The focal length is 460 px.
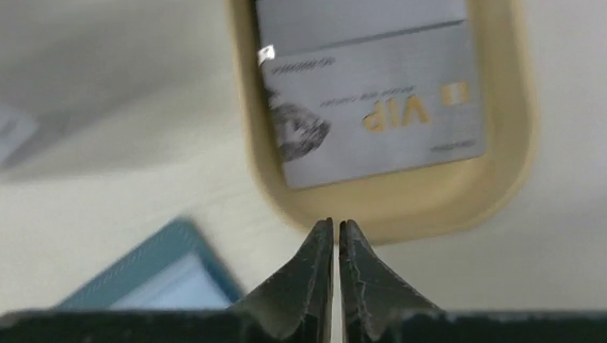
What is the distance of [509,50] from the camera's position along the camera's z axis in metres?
0.183

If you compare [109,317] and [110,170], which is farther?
[110,170]

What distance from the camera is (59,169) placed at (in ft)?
0.671

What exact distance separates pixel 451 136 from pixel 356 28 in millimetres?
60

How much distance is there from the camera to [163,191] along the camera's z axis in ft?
0.665

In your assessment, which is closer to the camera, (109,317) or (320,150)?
(109,317)

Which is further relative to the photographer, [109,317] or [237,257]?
[237,257]

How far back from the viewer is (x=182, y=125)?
202 mm

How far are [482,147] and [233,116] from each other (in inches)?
4.23

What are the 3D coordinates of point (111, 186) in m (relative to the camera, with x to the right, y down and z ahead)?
(-0.082, 0.007, 0.204)

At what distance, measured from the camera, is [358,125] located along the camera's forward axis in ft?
0.620

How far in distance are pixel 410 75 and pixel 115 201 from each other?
0.446ft

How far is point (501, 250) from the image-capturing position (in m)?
0.197

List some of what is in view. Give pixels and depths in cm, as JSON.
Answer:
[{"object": "tan tray", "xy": [502, 147], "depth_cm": 18.8}]

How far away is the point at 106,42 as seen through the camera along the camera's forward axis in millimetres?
203

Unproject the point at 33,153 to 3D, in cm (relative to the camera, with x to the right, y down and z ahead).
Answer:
(-11.4, -0.7, 20.5)

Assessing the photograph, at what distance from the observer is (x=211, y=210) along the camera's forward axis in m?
0.202

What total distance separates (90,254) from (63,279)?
0.016 metres
